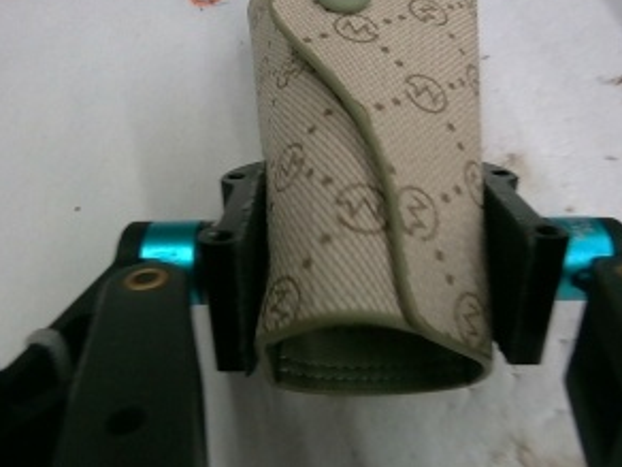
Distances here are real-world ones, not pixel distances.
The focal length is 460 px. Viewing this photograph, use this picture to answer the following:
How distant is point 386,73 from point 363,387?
2.55 inches

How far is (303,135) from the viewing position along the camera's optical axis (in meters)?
0.092

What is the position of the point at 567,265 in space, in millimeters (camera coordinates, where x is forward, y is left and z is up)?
(84, -48, -6)

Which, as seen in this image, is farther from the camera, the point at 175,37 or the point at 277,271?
the point at 175,37

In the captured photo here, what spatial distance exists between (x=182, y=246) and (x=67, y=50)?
0.134 meters

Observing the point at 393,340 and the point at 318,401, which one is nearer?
the point at 393,340

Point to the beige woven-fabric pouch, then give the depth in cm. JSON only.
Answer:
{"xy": [371, 169], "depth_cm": 8.7}

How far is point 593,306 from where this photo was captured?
0.073m

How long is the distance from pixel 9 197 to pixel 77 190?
23 millimetres

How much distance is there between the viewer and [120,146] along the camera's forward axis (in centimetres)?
16.2

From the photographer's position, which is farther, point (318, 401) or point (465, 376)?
point (318, 401)

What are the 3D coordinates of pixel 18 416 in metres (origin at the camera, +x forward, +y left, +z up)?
(0.065, 0.040, -0.025)

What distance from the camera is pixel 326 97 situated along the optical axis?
0.092 metres

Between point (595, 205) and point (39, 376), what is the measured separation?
0.503 ft

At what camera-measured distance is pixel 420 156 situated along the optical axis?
0.089 m

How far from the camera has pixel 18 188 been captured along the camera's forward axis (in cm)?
15.8

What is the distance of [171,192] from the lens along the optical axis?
155 millimetres

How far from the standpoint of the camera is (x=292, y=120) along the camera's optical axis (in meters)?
0.094
